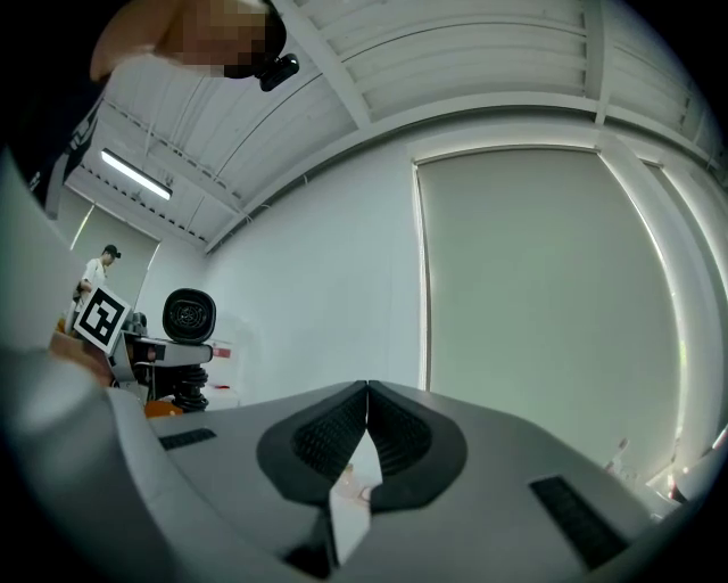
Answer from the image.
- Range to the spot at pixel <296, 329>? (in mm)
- 823 millimeters.
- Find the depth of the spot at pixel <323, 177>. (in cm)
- 133.8 centimeters.
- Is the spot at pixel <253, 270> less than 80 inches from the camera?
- Yes.
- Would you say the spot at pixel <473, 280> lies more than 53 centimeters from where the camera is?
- Yes.
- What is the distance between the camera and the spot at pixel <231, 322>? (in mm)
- 942 millimeters.
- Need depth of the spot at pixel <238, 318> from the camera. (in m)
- 0.995 meters.
